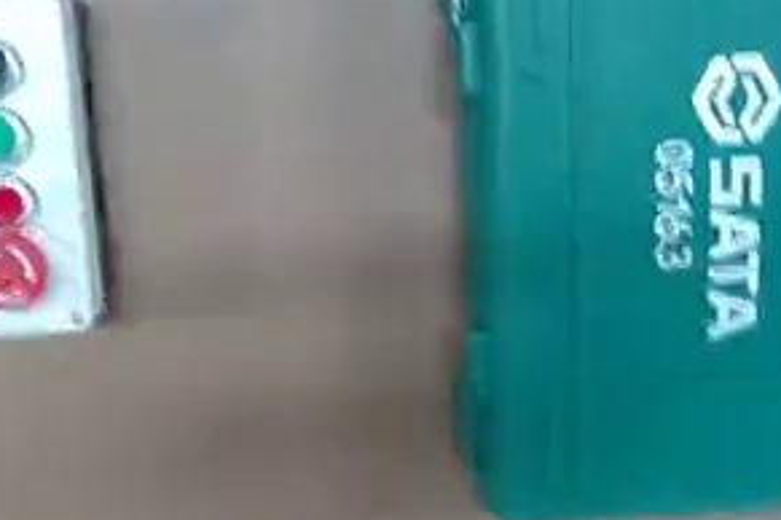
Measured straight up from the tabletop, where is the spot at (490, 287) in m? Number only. 0.066
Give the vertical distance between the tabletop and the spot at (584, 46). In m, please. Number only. 0.071
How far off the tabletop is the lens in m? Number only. 0.586
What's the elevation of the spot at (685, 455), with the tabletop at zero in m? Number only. 0.075
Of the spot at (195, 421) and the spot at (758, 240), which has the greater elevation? spot at (758, 240)
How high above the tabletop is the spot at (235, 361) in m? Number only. 0.000
